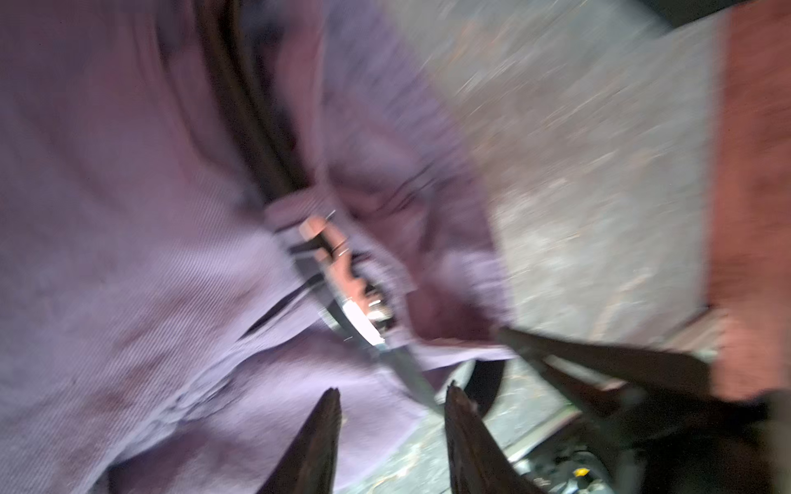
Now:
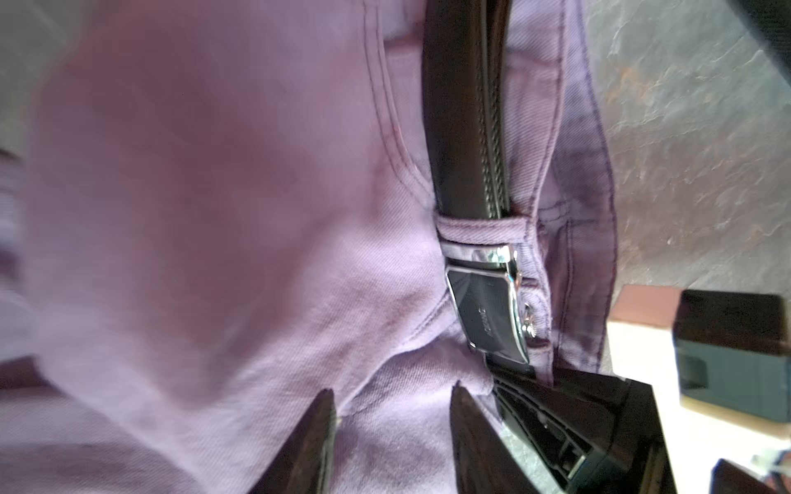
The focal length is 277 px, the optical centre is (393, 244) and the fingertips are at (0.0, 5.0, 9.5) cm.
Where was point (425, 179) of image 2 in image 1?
[229, 172]
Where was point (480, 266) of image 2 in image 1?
[307, 248]
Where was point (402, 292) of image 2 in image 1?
[235, 292]
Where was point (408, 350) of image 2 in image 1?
[269, 347]
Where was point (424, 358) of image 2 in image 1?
[287, 353]
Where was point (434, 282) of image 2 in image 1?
[273, 275]
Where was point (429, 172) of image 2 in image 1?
[236, 164]
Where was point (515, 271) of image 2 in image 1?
[331, 246]
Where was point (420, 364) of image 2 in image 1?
[282, 359]
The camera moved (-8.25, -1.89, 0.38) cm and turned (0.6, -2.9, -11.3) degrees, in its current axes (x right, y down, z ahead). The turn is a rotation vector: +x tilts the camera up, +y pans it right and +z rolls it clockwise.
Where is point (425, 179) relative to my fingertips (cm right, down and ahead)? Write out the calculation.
Match in image 1: (229, 172)
Lens distortion: small
Without the rotation = (229, 172) rotated by (-0.6, 2.9, 11.3) degrees = (264, 148)
Disparity in x = 264 − 425 = -161 px
Pixels from centre = 264 − 393 = -129 px
Depth = (focal length × move right − pixels from centre × move ahead) / disparity = (277 × (-8.25) − (-129) × 0.38) / (-161) = (-2285.25 − (-49.02)) / (-161) = -2236.23 / (-161) = 13.9 cm
Right of the camera ≈ 1.6 cm
Down from the camera ≈ -3.1 cm
Offset = (right, down, depth) − fingertips = (1.6, -3.1, 13.9) − (0.0, 5.0, 9.5) = (1.6, -8.1, 4.4) cm
Is that point where the fingertips would close? no
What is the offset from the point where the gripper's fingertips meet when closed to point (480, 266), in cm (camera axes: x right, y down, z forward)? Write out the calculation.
Match in image 1: (307, 248)
Lens distortion: small
Without the rotation = (307, 248) rotated by (-0.6, 2.9, 11.3) degrees = (323, 235)
Disparity in x = 323 − 480 = -157 px
Pixels from centre = 323 − 393 = -70 px
Depth = (focal length × move right − pixels from centre × move ahead) / disparity = (277 × (-8.25) − (-70) × 0.38) / (-157) = (-2285.25 − (-26.6)) / (-157) = -2258.65 / (-157) = 14.4 cm
Right of the camera = (x − centre x) × depth / focal length = (480 − 393) × 14.4 / 277 = 4.5 cm
Down from the camera = (y − centre y) × depth / focal length = (266 − 244) × 14.4 / 277 = 1.1 cm
Offset = (right, down, depth) − fingertips = (4.5, 1.1, 14.4) − (0.0, 5.0, 9.5) = (4.5, -3.9, 4.9) cm
Is that point where the fingertips would close? no
